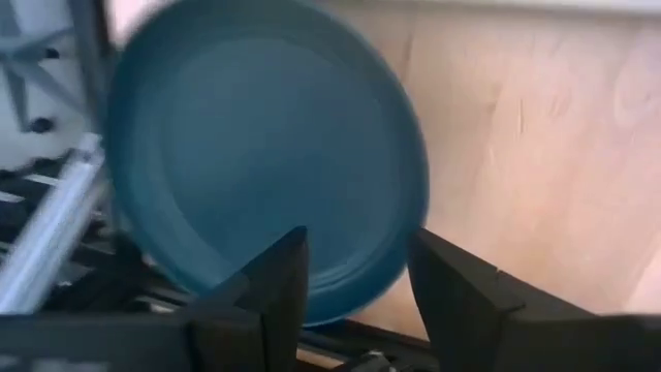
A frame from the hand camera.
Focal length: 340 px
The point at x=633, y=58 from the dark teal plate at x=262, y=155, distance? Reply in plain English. Somewhere around 18.2 cm.
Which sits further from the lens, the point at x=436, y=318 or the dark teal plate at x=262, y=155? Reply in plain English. The dark teal plate at x=262, y=155.
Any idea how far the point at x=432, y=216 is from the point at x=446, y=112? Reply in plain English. It's about 6.0 cm.
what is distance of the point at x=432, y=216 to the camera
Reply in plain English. I'd estimate 19.4 cm.
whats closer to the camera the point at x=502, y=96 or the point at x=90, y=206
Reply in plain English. The point at x=502, y=96 sits closer.
